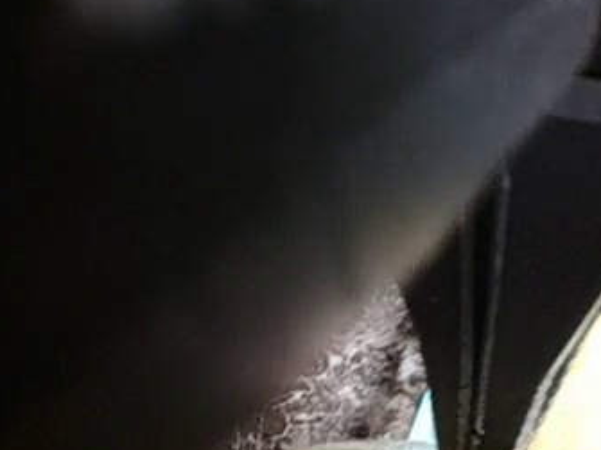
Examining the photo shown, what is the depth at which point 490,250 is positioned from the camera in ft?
0.256

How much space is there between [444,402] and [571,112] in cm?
5.3

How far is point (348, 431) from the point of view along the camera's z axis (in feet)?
0.770

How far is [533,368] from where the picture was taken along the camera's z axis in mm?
80

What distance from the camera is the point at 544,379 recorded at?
0.081 m

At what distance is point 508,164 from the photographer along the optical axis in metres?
0.069

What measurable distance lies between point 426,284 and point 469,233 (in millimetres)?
11

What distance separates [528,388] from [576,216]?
0.096 ft

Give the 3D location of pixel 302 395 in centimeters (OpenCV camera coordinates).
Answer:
(0.0, 6.7, 23.7)

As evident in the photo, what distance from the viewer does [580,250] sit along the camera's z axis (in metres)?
0.068

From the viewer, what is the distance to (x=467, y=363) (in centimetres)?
8.8

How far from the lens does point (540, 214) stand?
0.069 m

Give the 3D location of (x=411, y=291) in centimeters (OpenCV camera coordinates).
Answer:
(1.6, 1.0, 8.8)

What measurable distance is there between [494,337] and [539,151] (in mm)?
29

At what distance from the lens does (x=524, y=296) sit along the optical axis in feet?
0.249

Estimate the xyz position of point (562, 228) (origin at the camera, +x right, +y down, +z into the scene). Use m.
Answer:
(0.031, 0.001, 0.068)
